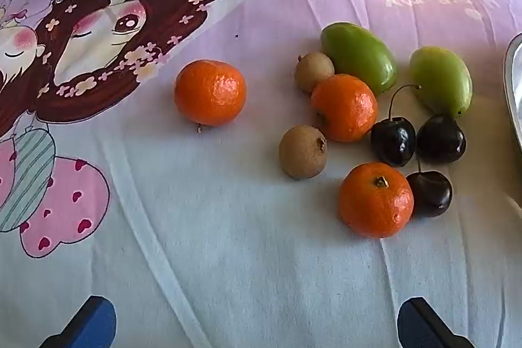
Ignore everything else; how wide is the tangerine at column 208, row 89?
It measures about 0.038 m.
